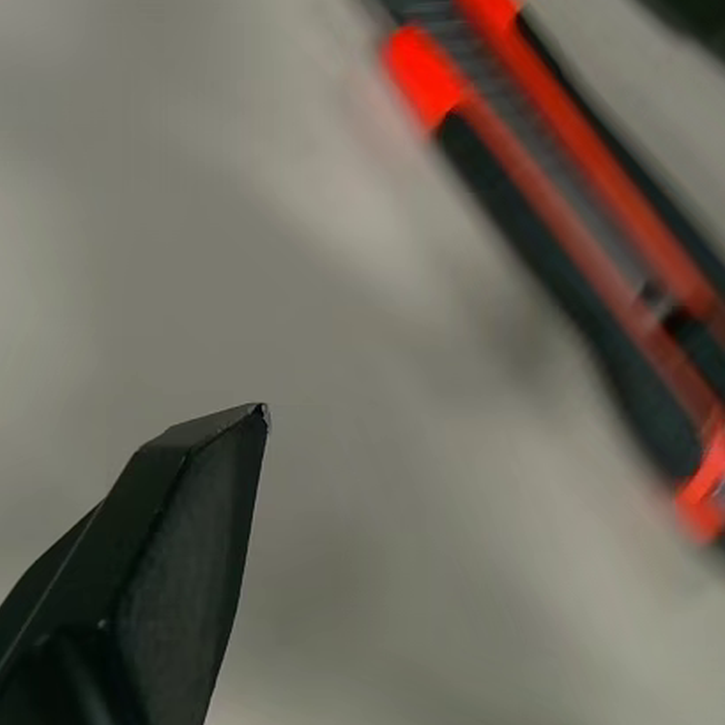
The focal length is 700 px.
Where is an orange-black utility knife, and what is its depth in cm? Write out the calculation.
Pixel: (683, 345)
Endpoints: (540, 280), (671, 193)
Span in the image = √((671 - 540)² + (280 - 193)²) = 157 px
Real span ≈ 2.6 cm
Distance from the camera = focal length × real span / span in the image = 700 × 2.6 / 157 = 11.6 cm
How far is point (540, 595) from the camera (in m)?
0.130
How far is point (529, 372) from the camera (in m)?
0.126
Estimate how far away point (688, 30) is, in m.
0.116
